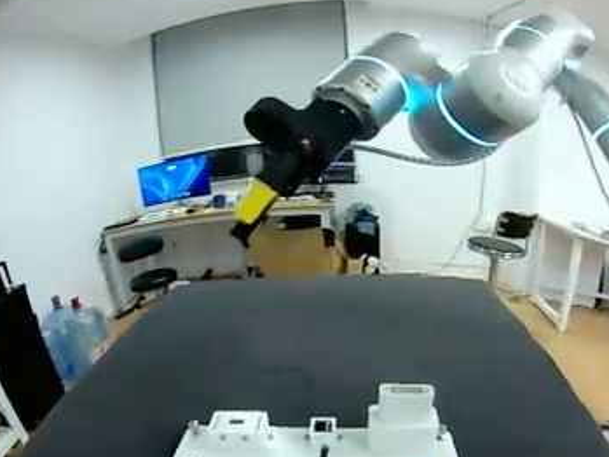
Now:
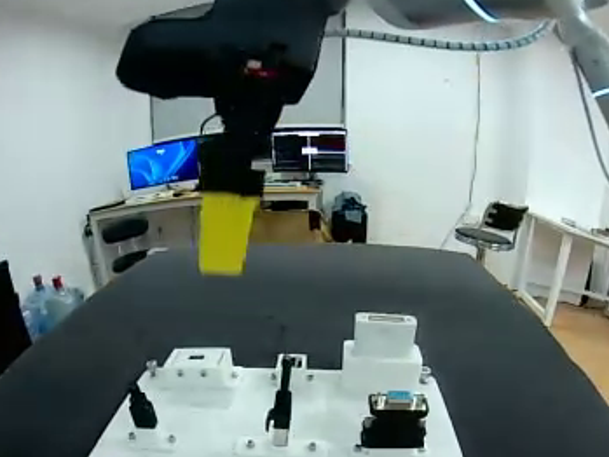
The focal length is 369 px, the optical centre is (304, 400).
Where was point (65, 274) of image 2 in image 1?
[83, 294]
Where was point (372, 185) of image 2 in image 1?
[383, 195]
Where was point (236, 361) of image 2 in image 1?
[272, 423]
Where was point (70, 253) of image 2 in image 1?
[86, 272]
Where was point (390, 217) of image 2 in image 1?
[402, 226]
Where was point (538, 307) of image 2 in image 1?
[552, 312]
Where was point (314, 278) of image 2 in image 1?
[336, 319]
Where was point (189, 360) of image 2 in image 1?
[230, 424]
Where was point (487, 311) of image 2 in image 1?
[500, 350]
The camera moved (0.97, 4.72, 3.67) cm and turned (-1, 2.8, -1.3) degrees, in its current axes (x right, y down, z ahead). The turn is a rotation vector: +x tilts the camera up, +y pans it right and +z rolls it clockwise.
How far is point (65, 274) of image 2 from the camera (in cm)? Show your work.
Match in image 1: (83, 294)
Lens distortion: too large to triangulate
Depth by eye ~ 204.4 cm
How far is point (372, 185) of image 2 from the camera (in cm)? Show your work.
Match in image 1: (383, 195)
Lens distortion: too large to triangulate
Depth by eye ~ 258.6 cm
